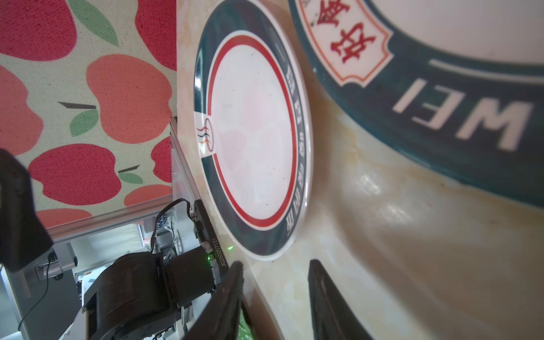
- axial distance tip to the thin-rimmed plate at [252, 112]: 80 mm.
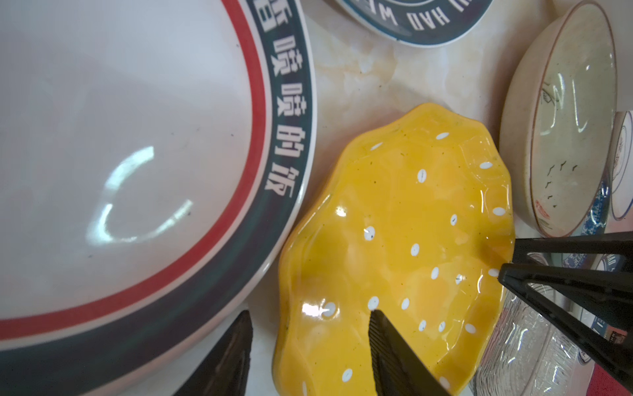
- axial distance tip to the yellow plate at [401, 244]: 48 mm.
